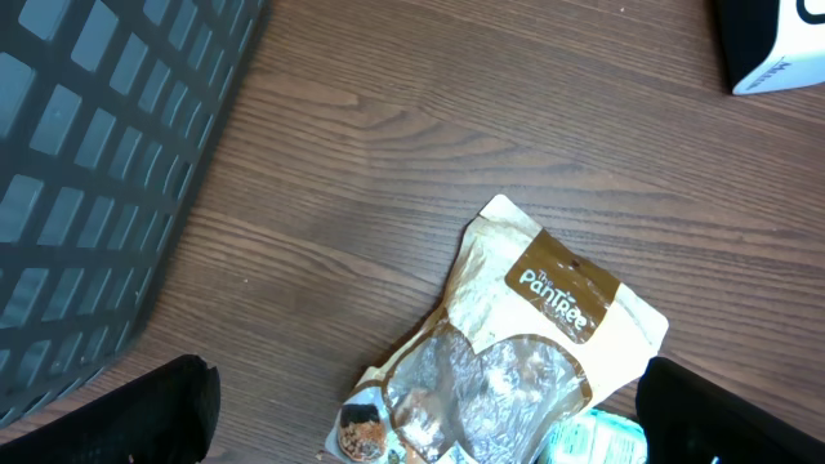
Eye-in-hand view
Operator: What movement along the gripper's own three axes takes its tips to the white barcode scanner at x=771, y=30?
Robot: right by 25.4cm / up by 7.2cm / forward by 25.8cm
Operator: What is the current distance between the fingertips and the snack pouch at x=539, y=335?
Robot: 21.2cm
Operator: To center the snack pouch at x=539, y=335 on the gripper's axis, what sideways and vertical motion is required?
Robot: right by 8.6cm / down by 11.7cm
